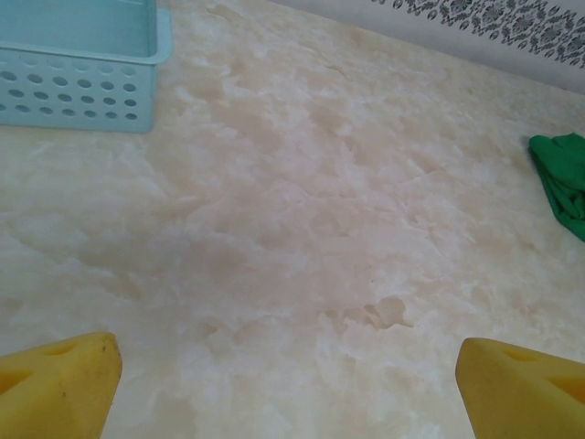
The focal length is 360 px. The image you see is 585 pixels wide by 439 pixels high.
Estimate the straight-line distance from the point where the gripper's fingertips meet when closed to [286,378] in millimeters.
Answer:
172

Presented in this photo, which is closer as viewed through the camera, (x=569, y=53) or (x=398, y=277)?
(x=398, y=277)

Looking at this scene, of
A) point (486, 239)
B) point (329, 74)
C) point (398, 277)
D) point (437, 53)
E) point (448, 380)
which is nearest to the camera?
point (448, 380)

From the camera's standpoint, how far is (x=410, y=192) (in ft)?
1.252

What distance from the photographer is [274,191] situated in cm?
32.7

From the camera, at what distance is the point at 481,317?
0.327 m

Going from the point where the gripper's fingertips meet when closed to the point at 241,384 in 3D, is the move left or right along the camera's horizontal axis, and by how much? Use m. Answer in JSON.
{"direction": "left", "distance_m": 0.030}

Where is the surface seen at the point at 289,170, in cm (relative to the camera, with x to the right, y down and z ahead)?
(0.3, -5.0, 34.5)

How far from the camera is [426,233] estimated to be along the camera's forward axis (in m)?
0.359

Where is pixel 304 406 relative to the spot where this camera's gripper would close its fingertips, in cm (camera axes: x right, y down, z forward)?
(1.2, 9.1, 14.9)

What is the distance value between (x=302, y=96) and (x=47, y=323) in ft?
1.057

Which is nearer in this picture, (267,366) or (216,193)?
(267,366)

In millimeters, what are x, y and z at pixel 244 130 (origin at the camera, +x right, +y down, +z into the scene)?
(-41, -90, 353)

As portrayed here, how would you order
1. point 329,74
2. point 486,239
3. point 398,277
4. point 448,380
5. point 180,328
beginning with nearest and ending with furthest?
point 180,328 → point 448,380 → point 398,277 → point 486,239 → point 329,74

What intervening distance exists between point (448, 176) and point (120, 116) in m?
0.347

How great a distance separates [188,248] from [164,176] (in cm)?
6.8

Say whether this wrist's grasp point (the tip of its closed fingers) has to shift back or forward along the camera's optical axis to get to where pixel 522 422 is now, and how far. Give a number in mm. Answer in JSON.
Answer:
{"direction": "back", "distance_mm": 23}

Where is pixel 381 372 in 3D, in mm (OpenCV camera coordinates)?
(72, 114, 272)

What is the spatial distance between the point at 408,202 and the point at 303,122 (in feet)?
0.458

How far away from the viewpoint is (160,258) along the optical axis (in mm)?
263

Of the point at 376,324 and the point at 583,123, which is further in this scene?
the point at 583,123

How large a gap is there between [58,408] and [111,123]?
268mm

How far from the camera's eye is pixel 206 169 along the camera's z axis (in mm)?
316

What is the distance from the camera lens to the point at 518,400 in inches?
2.80

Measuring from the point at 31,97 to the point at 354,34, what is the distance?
418 mm

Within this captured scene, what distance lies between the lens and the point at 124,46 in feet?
1.153

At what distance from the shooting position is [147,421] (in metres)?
0.212
